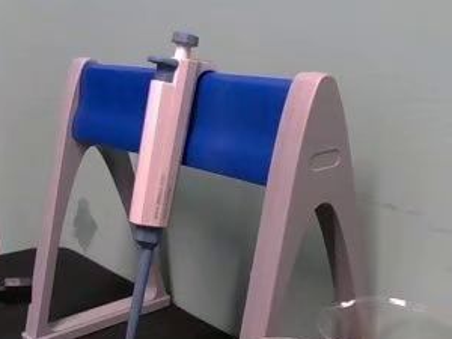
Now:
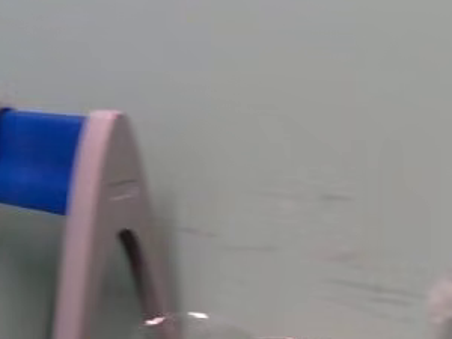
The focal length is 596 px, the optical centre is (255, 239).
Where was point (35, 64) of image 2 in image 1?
[238, 26]
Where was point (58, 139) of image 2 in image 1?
[257, 104]
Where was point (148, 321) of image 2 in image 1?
[340, 302]
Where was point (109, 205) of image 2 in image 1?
[308, 176]
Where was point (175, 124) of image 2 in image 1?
[383, 88]
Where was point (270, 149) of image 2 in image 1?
out of view
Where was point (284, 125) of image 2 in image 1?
out of view
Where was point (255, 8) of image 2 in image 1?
out of view
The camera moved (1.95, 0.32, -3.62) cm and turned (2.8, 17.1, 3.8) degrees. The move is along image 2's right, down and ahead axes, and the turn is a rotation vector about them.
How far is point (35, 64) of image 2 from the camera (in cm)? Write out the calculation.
In image 1: (238, 26)
Lens distortion: small
Corrected for the turn = (238, 26) rotated by (-2.8, -17.1, -3.8) degrees = (41, 55)
Shift in y = 55 - 64 = -9 px, too small to triangulate
Depth by eye: about 53.2 cm
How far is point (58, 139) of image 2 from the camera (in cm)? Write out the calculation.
In image 1: (257, 104)
Lens distortion: small
Corrected for the turn = (257, 104) rotated by (-2.8, -17.1, -3.8) degrees = (66, 135)
Shift in x = 66 - 58 = 8 px, too small to triangulate
Depth by eye: about 40.7 cm
